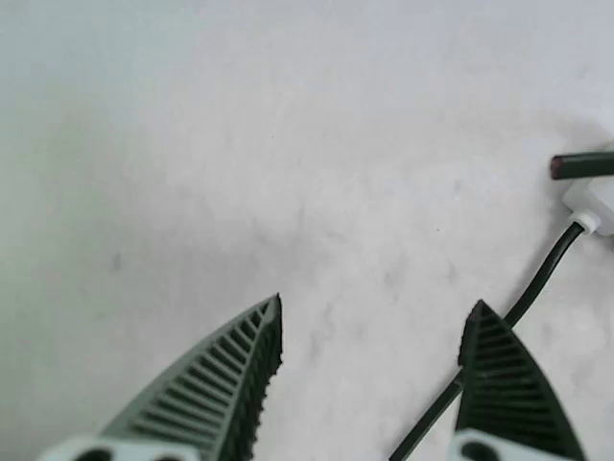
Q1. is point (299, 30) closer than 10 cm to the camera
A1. No.

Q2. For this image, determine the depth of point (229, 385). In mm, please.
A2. 92 mm.

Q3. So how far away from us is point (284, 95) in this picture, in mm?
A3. 235 mm.

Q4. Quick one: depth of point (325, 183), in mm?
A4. 219 mm.

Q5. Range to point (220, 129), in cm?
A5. 22.9 cm.

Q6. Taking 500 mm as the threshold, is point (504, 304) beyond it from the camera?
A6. No.

